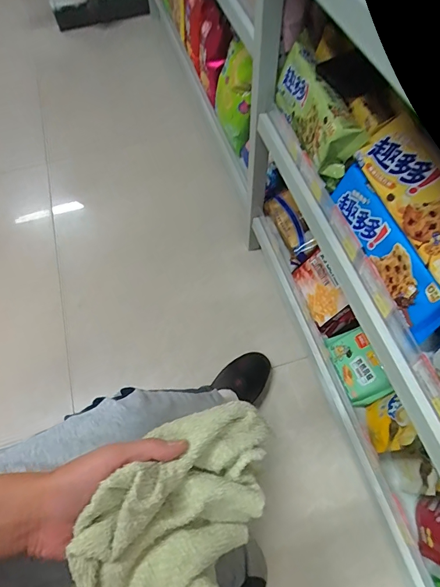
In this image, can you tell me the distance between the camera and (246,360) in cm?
84.1

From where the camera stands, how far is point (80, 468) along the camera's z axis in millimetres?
269

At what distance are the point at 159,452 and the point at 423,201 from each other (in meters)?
0.36

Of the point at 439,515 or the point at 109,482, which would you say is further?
the point at 439,515

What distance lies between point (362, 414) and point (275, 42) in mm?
596

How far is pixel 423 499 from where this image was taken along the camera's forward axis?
58.4 cm

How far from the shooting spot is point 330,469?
72.8 centimetres

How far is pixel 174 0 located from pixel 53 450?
121.5cm

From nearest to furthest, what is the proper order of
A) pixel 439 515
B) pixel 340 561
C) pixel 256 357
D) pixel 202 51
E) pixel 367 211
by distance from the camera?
pixel 367 211 < pixel 439 515 < pixel 340 561 < pixel 256 357 < pixel 202 51

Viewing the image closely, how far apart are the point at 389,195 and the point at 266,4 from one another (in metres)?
0.31

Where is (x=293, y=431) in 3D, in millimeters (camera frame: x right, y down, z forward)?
(143, 268, 752)

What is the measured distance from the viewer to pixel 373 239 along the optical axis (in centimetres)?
45.6

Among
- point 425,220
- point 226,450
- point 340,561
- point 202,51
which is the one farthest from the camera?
point 202,51

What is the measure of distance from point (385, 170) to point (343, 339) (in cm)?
32.9

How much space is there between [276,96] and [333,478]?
676mm

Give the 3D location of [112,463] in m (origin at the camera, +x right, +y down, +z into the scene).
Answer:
(-0.074, 0.117, 0.268)

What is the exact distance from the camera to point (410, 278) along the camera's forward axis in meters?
0.42

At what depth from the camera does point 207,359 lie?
0.84 m

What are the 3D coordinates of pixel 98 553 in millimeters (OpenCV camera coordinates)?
(-81, 172, 257)

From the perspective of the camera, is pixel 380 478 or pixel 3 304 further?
pixel 3 304

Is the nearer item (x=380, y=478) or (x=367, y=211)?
(x=367, y=211)

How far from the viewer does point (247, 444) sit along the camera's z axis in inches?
12.34

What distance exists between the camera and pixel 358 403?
652mm
